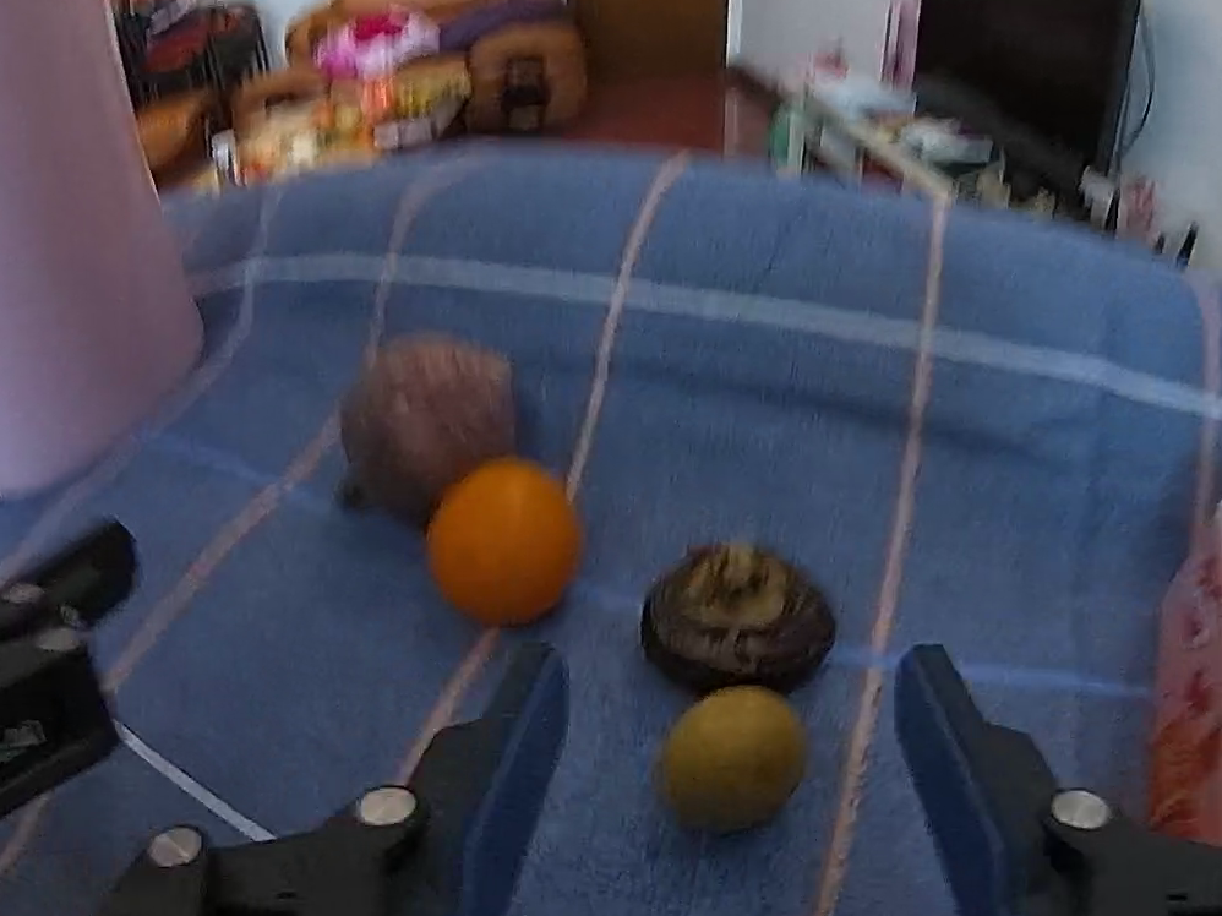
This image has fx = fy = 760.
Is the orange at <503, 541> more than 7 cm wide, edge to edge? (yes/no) no
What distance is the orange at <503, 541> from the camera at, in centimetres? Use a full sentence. Seen from the camera, the orange at <503, 541> lies at a depth of 16.0 cm.
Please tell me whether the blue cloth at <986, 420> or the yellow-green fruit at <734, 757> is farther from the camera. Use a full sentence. Depth comparison of the blue cloth at <986, 420> and the yellow-green fruit at <734, 757>: the farther is the blue cloth.
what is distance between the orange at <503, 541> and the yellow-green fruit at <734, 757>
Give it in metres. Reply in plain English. Straight-line distance, the orange at <503, 541> to the yellow-green fruit at <734, 757>: 0.069 m.
